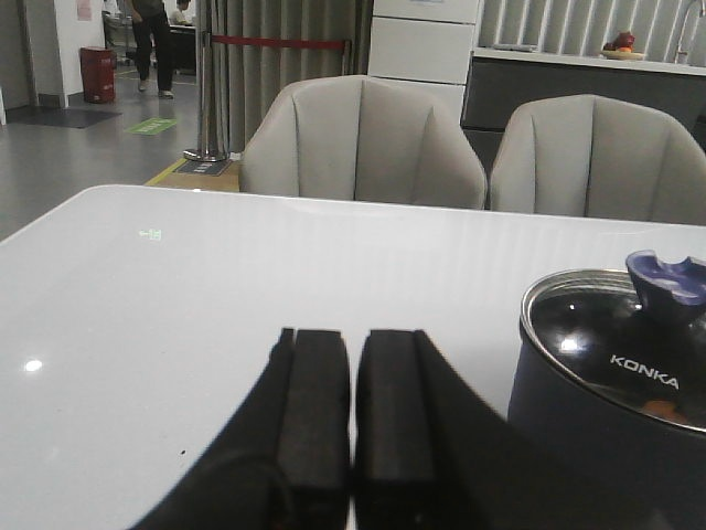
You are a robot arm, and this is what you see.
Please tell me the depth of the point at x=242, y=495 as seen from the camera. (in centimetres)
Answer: 6.5 centimetres
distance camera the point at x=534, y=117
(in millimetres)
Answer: 1140 millimetres
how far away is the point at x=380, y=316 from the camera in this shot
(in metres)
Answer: 0.537 metres
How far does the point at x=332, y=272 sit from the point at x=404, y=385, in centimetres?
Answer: 52.9 centimetres
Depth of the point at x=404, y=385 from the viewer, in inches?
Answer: 3.8 inches
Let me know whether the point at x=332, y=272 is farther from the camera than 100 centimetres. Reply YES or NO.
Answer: NO
